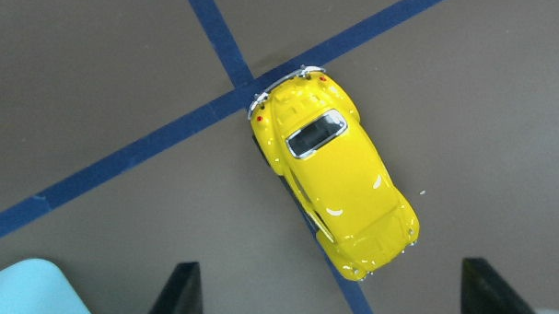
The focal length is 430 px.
Measured only along the gripper's pointing direction, how far away from the fingertips is the car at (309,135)? Report lengths in cm. Answer in JSON.
Answer: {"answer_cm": 2.2}
In the wrist camera's image, what's the vertical gap between the car and the gripper's pointing direction? Report lengths in cm. Answer in JSON. Count up as positive.
Answer: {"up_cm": 4.7}
Need the left-right offset of the car wrt the fingertips. Report lengths in cm. Answer in JSON. Positive means right.
Answer: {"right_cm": -0.6}
